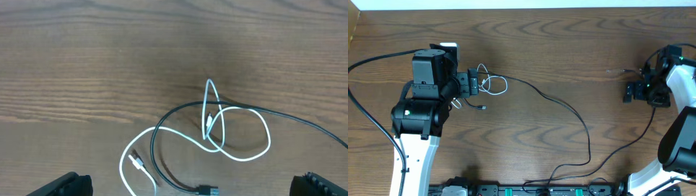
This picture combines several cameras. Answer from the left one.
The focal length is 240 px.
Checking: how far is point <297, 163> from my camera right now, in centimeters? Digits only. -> 34.3
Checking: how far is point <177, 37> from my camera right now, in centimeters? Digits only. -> 44.0
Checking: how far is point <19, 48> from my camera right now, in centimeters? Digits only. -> 46.9
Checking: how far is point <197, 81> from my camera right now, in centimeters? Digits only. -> 40.6
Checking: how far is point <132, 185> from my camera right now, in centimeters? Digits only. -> 36.1
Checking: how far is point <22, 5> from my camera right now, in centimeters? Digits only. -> 50.5
